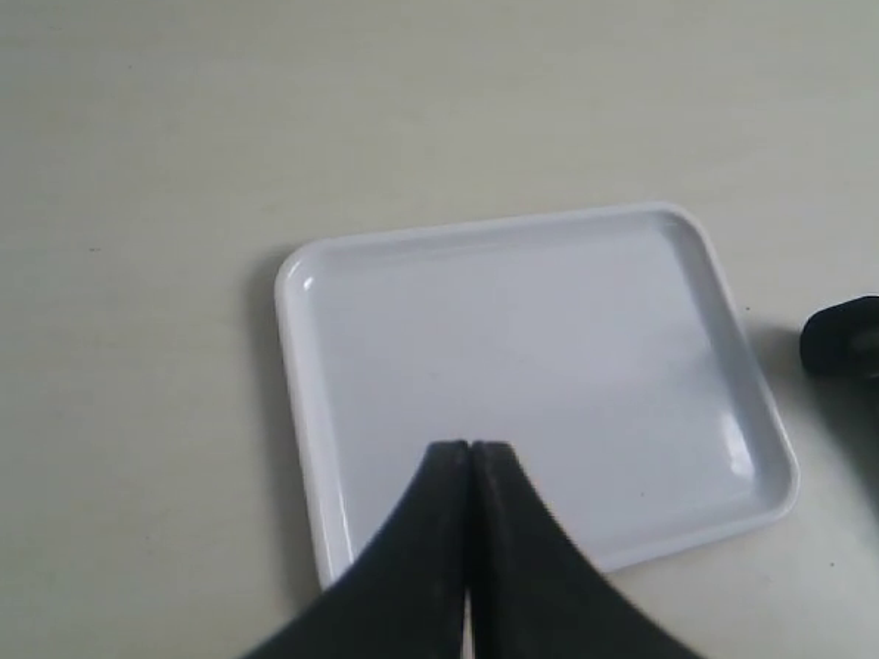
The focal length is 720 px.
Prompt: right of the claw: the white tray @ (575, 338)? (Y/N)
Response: Y

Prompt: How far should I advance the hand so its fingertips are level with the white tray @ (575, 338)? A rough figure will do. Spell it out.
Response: twenty-seven centimetres

